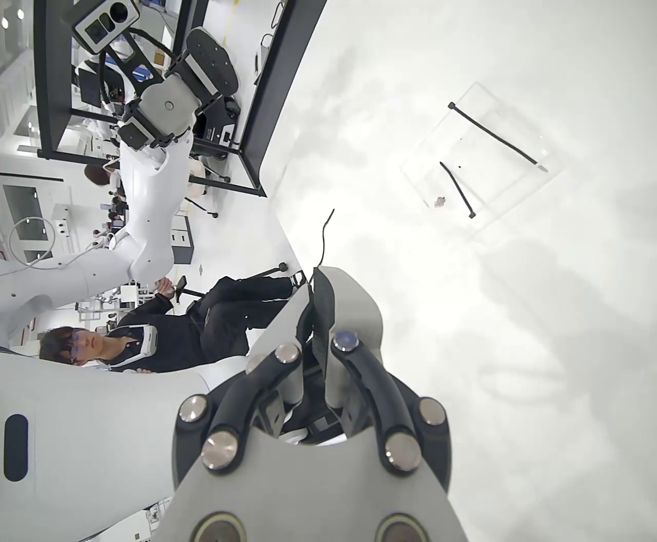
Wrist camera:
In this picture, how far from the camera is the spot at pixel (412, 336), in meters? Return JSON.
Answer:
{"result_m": 0.295}
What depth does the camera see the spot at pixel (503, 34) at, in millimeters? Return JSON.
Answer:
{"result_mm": 202}
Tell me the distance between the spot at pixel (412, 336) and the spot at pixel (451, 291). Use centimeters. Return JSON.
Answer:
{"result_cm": 7.3}
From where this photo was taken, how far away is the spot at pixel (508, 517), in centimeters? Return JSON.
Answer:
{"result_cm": 20.9}
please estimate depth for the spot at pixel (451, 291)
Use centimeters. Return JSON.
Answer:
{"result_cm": 25.8}
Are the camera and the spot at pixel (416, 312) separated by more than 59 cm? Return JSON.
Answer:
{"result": false}
